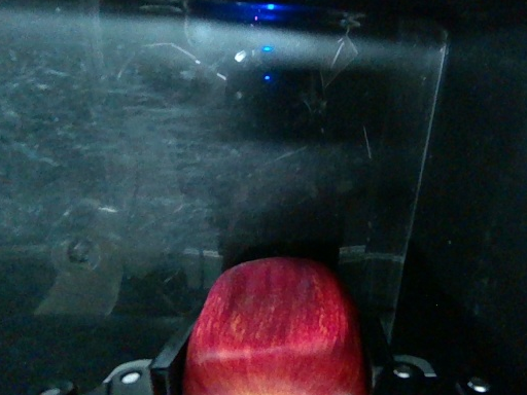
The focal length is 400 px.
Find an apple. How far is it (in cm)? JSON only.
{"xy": [274, 353], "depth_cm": 11.1}
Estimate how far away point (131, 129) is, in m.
0.152
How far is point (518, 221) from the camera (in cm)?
10.9
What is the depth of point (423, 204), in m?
0.165
